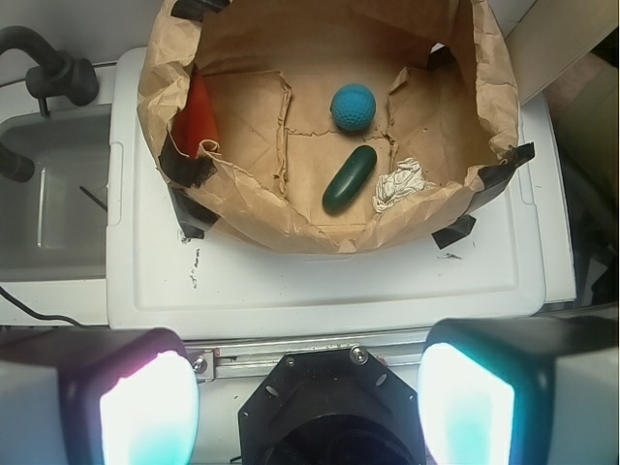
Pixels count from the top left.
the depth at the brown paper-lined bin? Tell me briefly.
Around 185mm.

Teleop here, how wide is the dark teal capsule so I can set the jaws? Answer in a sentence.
It measures about 28mm.

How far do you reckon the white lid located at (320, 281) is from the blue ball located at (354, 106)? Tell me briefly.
~161mm

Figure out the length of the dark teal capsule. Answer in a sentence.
I'd guess 73mm.

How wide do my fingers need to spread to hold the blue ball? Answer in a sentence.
It measures about 40mm.

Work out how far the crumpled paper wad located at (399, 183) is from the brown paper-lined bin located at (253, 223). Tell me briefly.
Approximately 141mm.

